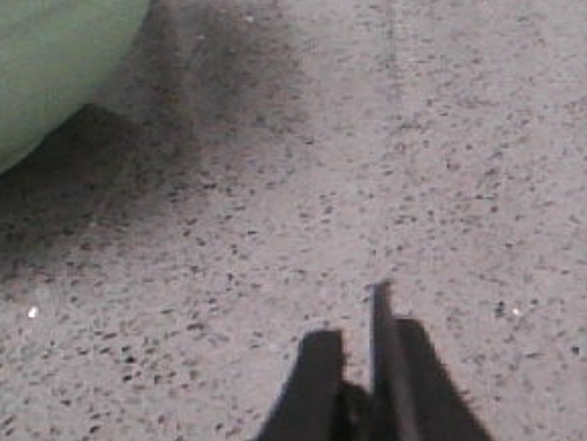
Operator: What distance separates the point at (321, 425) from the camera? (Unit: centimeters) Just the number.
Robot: 9.1
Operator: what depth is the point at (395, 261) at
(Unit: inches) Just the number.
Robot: 9.7
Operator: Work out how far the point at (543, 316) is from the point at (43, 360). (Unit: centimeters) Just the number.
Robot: 11.3
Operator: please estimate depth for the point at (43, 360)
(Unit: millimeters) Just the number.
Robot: 234
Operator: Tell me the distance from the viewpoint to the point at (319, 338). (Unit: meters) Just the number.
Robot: 0.110
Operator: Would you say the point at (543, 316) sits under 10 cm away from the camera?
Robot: No.
